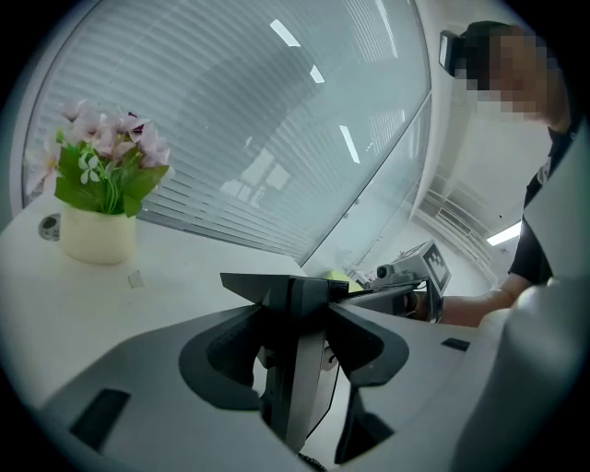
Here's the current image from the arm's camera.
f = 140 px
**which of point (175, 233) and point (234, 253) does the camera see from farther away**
Point (234, 253)

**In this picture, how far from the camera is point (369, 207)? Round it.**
33 inches

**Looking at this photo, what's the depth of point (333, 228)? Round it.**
29 inches

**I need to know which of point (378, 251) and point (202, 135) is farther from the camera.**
Point (378, 251)

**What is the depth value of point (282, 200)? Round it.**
17 inches

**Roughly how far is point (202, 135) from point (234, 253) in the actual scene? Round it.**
12 inches

